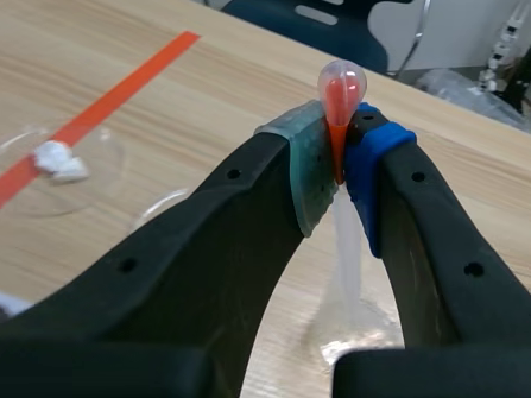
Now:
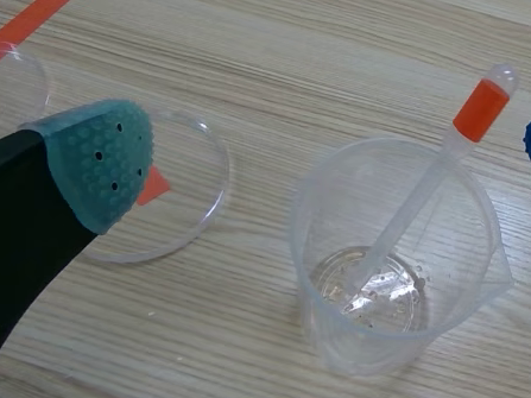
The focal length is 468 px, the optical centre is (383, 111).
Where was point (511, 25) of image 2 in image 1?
[459, 147]
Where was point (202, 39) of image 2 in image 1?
[236, 135]
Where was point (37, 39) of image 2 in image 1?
[112, 122]
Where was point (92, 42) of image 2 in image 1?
[153, 128]
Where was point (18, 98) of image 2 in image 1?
[101, 166]
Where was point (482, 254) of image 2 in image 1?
hidden
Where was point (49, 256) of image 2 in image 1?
on the gripper
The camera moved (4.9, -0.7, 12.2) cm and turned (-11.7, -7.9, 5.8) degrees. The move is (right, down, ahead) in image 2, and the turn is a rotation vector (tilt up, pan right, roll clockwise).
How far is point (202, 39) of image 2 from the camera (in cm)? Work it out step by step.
Match in image 1: (236, 135)
Lens distortion: small
With the camera's turn undone = (236, 135) rotated by (11.7, 7.9, -5.8) degrees = (302, 51)
Parallax in x = 302 - 202 = 100 px
Pixels from centre = 302 - 383 = -81 px
Depth = (focal length * move right - pixels from centre * move ahead) / parallax = (468 * 4.9 - (-81) * 12.2) / 100 = (2293.2 - (-988.2)) / 100 = 3281.4 / 100 = 32.8 cm
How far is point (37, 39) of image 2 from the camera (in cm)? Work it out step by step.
Match in image 1: (112, 122)
Lens distortion: too large to triangulate
Depth ~ 30.9 cm
